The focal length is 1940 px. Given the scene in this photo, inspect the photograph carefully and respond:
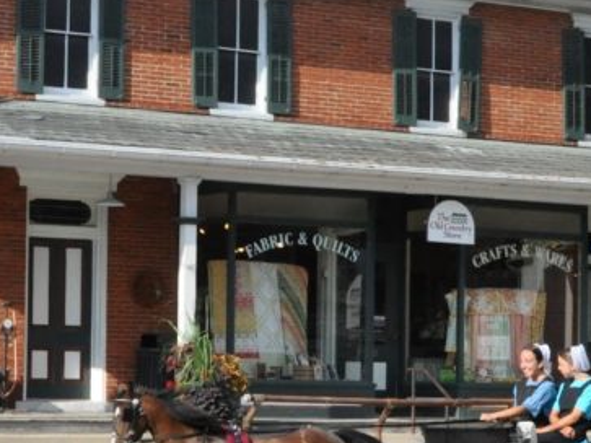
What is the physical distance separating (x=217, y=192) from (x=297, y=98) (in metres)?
2.12

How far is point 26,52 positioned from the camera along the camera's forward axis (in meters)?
25.0

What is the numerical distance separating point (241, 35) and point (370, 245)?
11.1 feet

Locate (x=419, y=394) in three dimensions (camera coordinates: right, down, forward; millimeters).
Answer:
(1735, 2427, 27206)

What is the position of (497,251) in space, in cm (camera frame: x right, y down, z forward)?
(288, 43, 2759)

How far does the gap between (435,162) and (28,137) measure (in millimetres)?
5770

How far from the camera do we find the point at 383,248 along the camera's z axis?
2693 centimetres

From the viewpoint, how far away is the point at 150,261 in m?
25.6

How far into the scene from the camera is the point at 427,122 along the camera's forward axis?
27797mm

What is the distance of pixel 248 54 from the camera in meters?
26.6

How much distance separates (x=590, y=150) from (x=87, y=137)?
909 cm

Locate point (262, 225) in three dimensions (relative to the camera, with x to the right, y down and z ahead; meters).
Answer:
(-0.43, 0.05, 25.78)

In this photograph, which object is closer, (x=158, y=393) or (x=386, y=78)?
(x=158, y=393)

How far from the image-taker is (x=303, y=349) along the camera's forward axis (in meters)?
26.3

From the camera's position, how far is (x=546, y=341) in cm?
2772

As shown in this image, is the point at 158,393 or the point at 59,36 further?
the point at 59,36

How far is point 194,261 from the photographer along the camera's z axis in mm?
23600

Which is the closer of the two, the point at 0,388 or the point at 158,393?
the point at 158,393

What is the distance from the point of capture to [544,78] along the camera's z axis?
28702 millimetres

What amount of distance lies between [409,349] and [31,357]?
5.47 m

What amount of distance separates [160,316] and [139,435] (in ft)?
39.6
